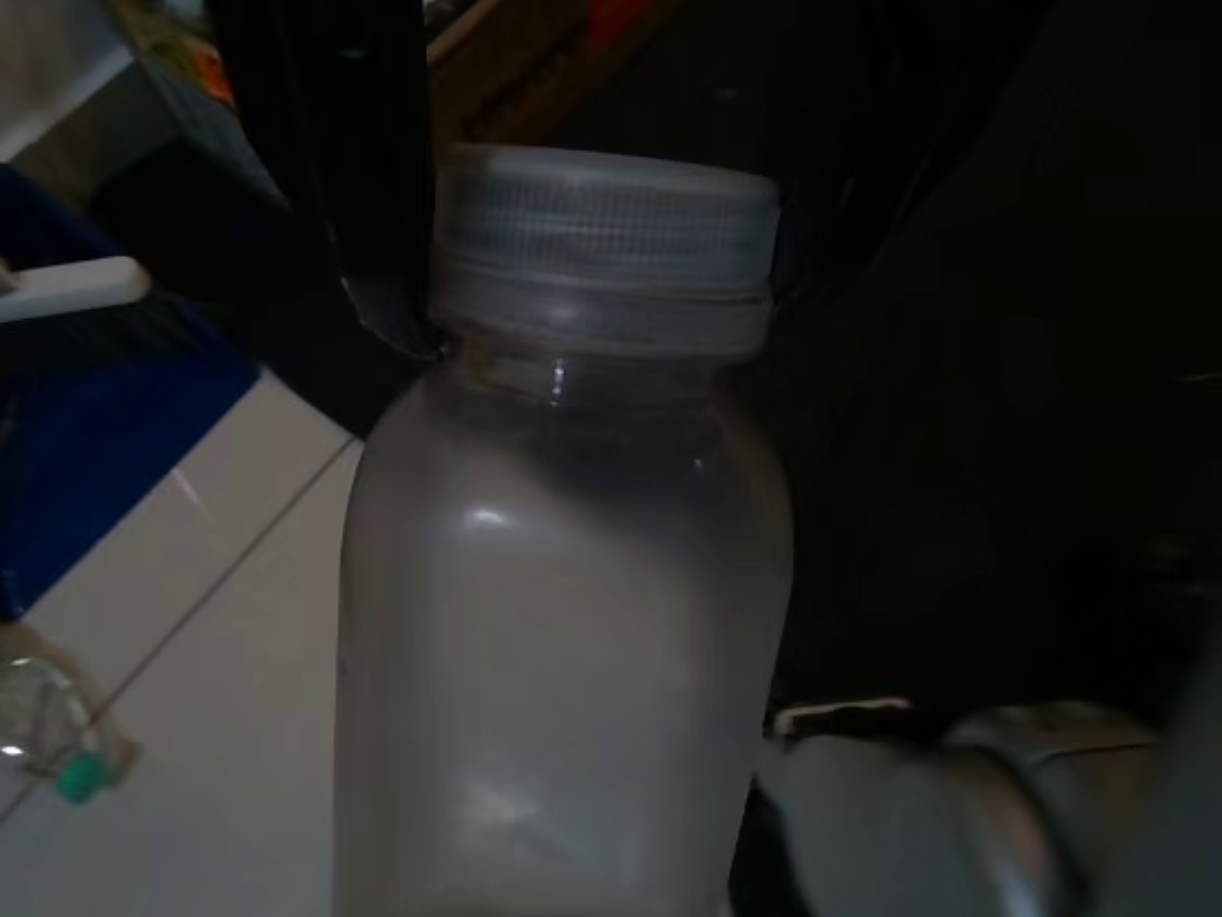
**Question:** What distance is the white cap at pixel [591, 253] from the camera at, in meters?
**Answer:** The white cap at pixel [591, 253] sits about 0.080 meters away.

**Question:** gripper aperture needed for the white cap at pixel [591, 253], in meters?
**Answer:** Around 0.018 meters, I'd say.

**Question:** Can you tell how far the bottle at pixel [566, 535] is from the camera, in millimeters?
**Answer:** Somewhere near 94 millimeters.

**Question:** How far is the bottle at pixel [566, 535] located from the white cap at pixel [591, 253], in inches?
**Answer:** About 1.2 inches, straight-line.

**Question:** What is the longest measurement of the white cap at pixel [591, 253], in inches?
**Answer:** Probably 1.3 inches.

